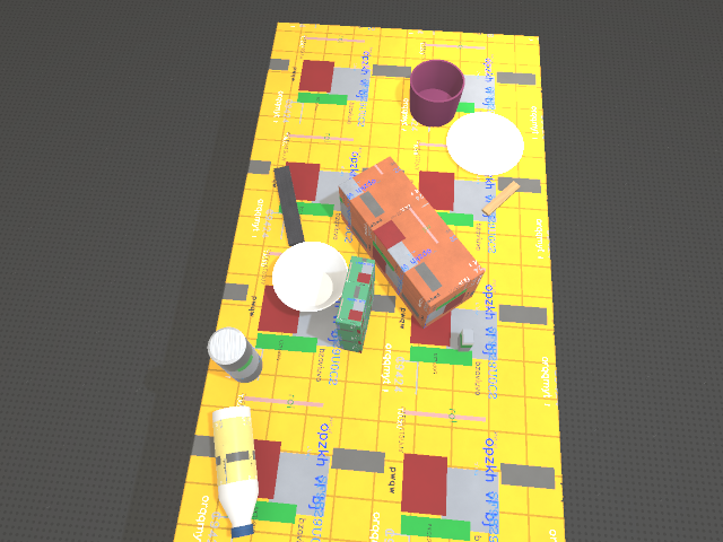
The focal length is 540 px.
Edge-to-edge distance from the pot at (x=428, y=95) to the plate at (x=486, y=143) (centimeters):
1.1
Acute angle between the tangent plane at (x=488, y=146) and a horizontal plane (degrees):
0
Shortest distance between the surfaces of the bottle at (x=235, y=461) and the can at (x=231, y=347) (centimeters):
4.3
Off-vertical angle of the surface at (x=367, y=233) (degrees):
1
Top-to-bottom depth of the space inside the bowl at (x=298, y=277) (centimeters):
5.3
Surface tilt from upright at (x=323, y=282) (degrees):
89
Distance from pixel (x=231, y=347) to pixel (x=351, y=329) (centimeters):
16.7
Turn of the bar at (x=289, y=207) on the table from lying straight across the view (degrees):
77
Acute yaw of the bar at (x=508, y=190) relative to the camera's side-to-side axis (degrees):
43
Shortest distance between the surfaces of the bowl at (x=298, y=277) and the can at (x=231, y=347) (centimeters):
8.2
